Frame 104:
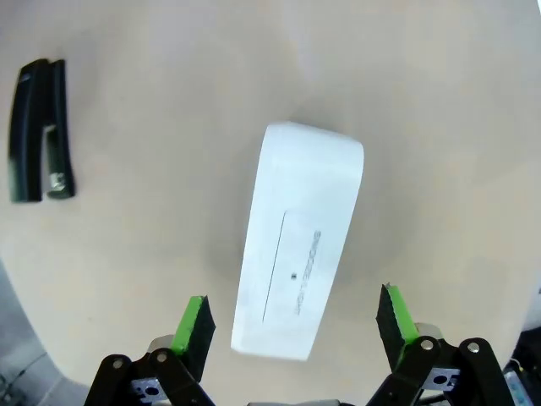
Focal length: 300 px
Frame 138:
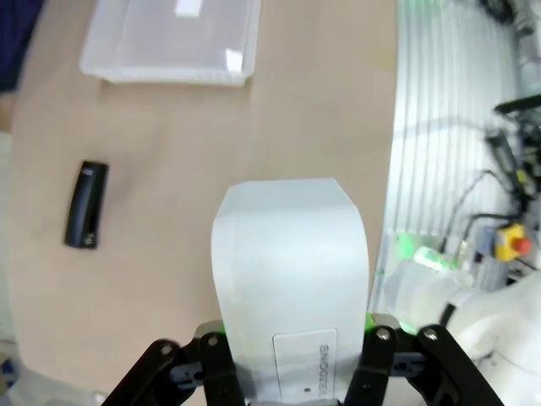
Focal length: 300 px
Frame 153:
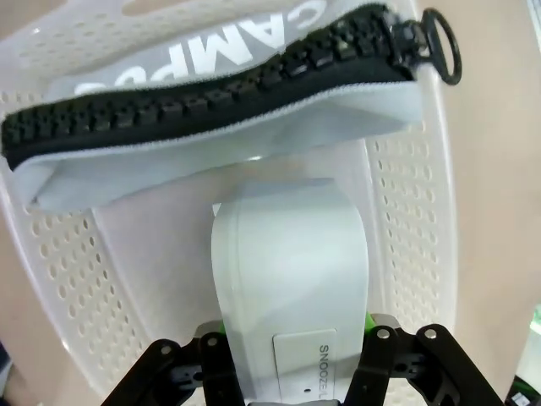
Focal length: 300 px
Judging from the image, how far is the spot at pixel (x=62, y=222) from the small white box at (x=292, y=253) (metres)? 0.135 metres.
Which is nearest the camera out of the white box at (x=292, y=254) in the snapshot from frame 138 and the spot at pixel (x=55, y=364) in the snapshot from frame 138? The white box at (x=292, y=254) in the snapshot from frame 138.
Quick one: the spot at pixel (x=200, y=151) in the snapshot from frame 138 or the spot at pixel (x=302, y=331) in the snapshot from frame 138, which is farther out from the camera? The spot at pixel (x=200, y=151) in the snapshot from frame 138.
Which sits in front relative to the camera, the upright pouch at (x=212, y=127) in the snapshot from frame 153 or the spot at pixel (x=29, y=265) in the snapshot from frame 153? The upright pouch at (x=212, y=127) in the snapshot from frame 153.
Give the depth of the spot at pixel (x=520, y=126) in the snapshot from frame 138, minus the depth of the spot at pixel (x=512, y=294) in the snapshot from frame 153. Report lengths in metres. 0.344 metres.
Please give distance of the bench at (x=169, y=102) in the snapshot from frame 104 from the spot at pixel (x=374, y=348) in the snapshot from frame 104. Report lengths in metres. 0.265 metres.
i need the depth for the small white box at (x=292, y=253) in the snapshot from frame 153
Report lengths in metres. 0.085 metres.
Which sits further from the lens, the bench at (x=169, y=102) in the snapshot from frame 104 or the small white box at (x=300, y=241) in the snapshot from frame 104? The bench.
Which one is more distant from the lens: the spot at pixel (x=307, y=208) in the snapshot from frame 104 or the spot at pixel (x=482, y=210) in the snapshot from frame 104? The spot at pixel (x=482, y=210) in the snapshot from frame 104.
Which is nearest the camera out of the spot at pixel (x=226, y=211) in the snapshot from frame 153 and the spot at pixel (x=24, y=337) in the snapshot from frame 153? The spot at pixel (x=226, y=211) in the snapshot from frame 153.
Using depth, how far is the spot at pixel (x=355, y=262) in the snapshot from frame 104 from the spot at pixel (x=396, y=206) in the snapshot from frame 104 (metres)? 0.053 metres.
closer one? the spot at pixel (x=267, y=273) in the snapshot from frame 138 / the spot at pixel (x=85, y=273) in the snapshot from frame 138 The spot at pixel (x=267, y=273) in the snapshot from frame 138.
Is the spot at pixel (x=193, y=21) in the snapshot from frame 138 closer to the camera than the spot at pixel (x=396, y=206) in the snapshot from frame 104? No.
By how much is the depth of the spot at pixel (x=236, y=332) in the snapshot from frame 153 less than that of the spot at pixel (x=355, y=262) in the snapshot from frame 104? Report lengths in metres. 0.133 metres.
